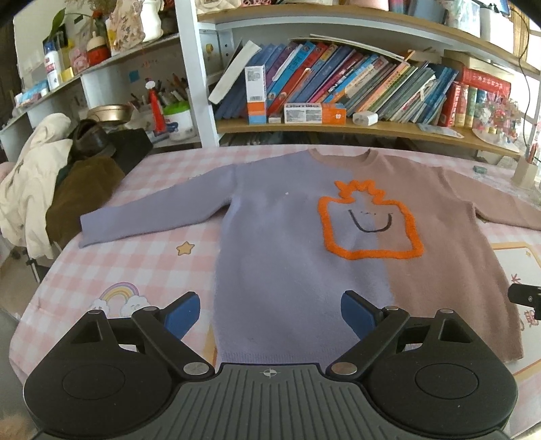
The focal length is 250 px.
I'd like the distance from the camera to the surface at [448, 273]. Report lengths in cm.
25.0 centimetres
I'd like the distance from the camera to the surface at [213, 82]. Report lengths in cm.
52.6 centimetres
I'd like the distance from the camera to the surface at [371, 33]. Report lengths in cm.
53.2 centimetres
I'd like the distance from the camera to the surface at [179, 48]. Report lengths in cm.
65.4 centimetres
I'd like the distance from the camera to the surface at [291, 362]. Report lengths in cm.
20.2 centimetres
